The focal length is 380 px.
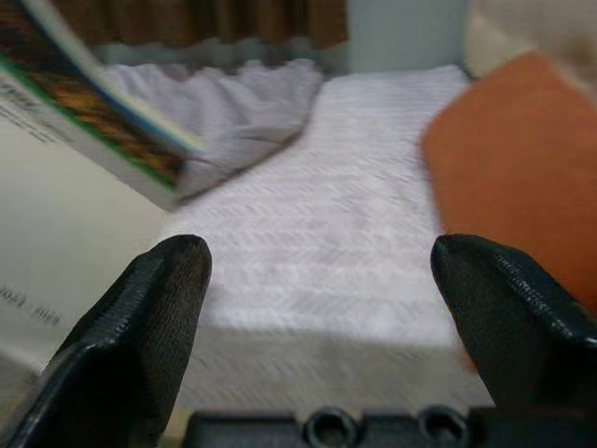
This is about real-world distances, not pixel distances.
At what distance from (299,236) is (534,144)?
0.315 meters

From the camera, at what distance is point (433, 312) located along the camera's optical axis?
0.442 metres

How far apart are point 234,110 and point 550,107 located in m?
0.662

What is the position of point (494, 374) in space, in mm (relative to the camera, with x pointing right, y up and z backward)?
(40, -31, -76)

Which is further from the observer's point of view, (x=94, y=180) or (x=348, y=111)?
(x=348, y=111)

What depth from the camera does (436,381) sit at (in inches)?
17.99

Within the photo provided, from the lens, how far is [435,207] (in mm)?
581

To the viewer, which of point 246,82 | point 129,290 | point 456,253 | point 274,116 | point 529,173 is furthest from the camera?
point 246,82

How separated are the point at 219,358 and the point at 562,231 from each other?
41.4 centimetres

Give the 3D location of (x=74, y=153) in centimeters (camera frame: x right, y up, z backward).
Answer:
(-16.1, 4.8, -27.1)

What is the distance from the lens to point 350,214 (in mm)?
588

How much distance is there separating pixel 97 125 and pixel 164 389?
285 millimetres

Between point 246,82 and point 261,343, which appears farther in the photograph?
point 246,82

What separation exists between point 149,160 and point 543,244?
36.0 centimetres

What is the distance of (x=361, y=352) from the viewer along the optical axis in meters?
0.450

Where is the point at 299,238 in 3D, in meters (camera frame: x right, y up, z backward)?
(0.002, -0.026, -0.555)

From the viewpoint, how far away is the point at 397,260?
502 millimetres

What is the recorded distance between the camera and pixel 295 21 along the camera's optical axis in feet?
3.485

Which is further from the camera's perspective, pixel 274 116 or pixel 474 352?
pixel 274 116

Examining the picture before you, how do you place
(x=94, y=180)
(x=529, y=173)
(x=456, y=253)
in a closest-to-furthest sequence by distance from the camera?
1. (x=456, y=253)
2. (x=94, y=180)
3. (x=529, y=173)

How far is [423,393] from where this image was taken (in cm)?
47.3

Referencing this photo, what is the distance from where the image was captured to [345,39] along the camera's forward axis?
1066 mm

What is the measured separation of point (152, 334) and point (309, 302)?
1.358 feet
